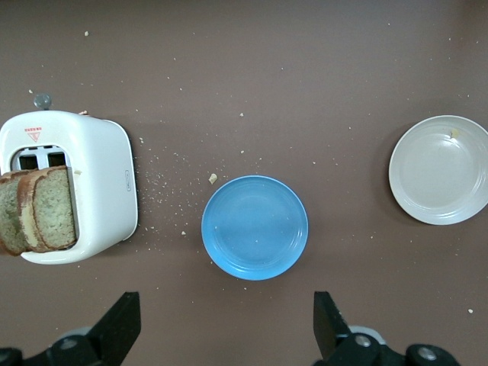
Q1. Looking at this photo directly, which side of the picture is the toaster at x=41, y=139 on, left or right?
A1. left

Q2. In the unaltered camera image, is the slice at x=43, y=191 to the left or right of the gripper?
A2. left

